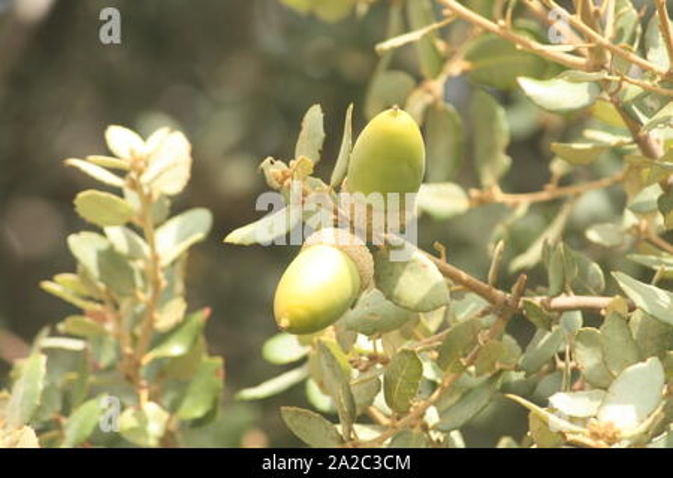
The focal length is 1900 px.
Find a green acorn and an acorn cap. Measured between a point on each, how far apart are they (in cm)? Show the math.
Green acorn: at (322, 281), depth ≈ 39.6 cm
Acorn cap: at (347, 248), depth ≈ 40.8 cm
Gap across the image ≈ 0.9 cm
Depth gap = 40.8 - 39.6 = 1.2 cm
Straight-line distance = sqrt(gap across the image^2 + depth gap^2) = sqrt(0.9^2 + 1.2^2) = 1.5 cm
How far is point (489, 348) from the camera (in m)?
0.453
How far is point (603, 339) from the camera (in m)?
0.432
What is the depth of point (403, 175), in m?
0.409
